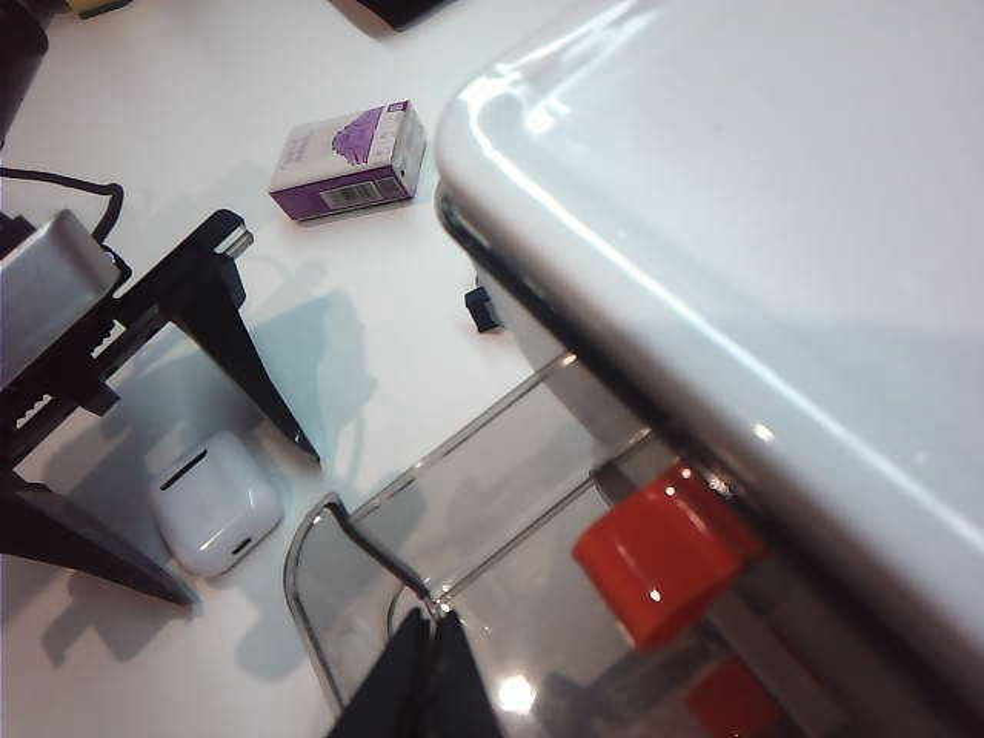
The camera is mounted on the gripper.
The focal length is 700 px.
Question: How far is it, along the gripper's heading, from the fingertips to the earphone case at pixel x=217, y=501?
[A] 0.134 m
[B] 0.264 m
Answer: [A]

Question: L/R offset to the earphone case from the tips?
[A] 0.100 m right
[B] 0.100 m left
Answer: [B]

Question: How far should the end effector advance along its axis to be level with the white-and-purple box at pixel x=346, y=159?
[A] 0.140 m
[B] 0.065 m
[C] 0.300 m
Answer: [C]

Question: Left or right: where is the white-and-purple box relative to the jaws?
[A] left
[B] right
Answer: [A]

